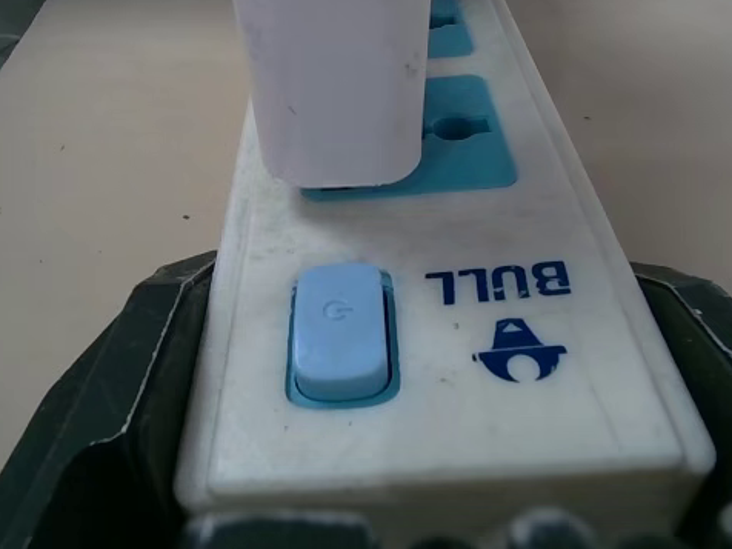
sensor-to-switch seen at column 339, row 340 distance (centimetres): 7
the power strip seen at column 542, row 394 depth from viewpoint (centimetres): 6
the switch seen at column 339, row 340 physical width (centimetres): 1
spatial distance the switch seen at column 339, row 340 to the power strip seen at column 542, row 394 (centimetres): 2
